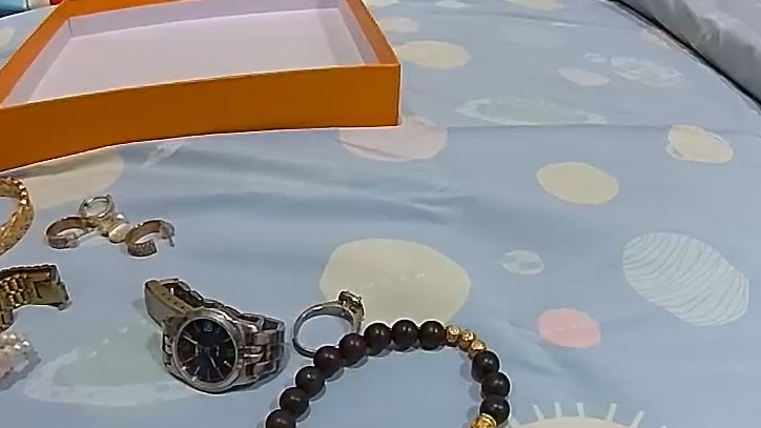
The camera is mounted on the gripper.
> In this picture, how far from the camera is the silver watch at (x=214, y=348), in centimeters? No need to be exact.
Maybe 18 centimeters.
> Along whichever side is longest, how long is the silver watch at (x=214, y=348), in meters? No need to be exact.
Estimated 0.04 meters.
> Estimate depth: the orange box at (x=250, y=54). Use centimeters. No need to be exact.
About 38 centimeters from the camera.
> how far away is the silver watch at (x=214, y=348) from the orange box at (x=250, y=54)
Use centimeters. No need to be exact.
Looks like 26 centimeters.
